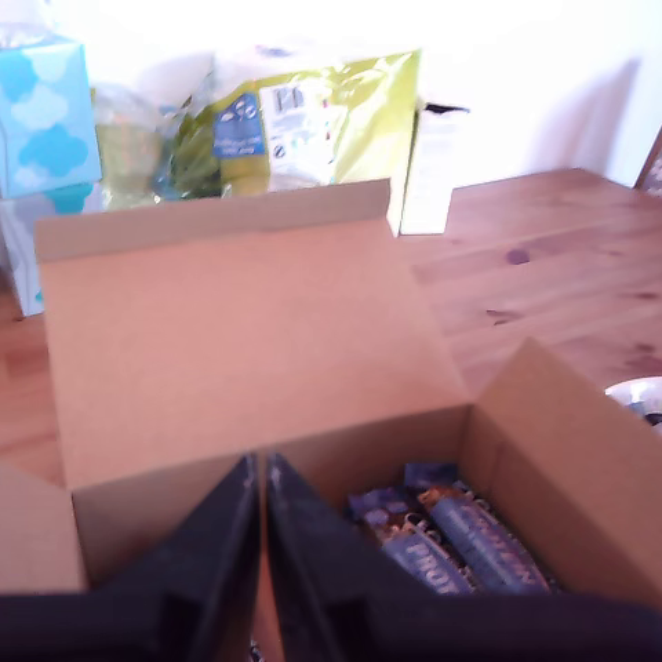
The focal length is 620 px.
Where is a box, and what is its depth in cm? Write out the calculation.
Pixel: (21, 97)
Edge pixels: (12, 49), (33, 192)
Size in pixels = sqrt((33 - 12)^2 + (192 - 49)^2) = 145 px
Actual size: about 12.0 cm
Distance from the camera = focal length * actual size / size in pixels = 620 * 12.0 / 145 = 51.3 cm
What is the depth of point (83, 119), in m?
0.576
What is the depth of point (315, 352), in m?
0.368
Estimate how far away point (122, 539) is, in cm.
33.7
